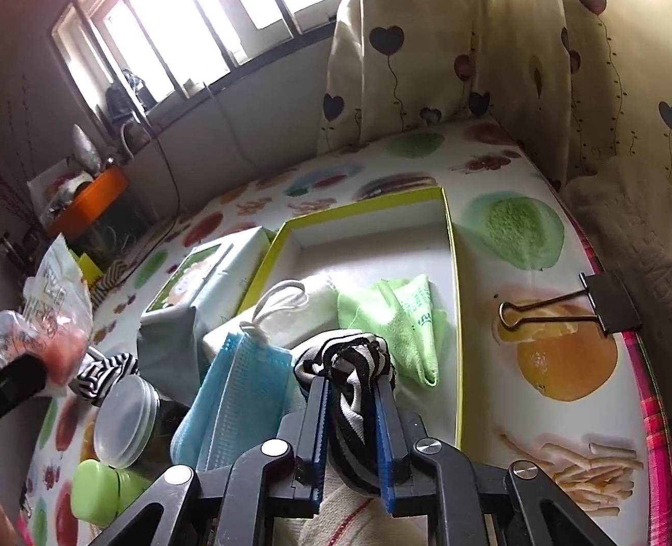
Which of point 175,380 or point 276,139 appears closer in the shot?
point 175,380

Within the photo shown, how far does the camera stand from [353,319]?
194mm

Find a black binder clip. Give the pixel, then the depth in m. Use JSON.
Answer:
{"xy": [584, 310], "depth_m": 0.149}

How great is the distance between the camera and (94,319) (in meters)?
0.483

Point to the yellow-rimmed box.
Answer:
[453,285]

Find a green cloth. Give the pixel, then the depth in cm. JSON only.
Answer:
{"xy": [399, 316], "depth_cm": 16.5}

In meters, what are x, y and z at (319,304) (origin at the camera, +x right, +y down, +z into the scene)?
(-0.010, 0.020, 0.197)

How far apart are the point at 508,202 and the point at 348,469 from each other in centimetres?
25.1

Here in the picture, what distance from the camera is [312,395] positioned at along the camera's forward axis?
0.334 feet

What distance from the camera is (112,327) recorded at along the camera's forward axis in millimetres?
413

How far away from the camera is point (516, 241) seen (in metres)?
0.213

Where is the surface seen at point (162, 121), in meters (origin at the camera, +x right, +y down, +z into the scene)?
(-0.398, -0.360, 0.590)

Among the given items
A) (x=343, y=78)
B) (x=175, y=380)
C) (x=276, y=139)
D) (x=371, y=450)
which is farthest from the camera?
(x=276, y=139)

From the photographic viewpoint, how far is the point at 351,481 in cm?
9.4

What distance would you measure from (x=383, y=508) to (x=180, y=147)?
0.737 m

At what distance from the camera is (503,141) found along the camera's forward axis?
13.20 inches

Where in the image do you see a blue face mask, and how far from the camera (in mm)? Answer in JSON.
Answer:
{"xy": [240, 398], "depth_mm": 123}

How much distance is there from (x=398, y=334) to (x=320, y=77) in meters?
0.492

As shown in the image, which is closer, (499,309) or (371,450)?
(371,450)

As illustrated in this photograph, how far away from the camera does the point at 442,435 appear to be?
0.136 metres
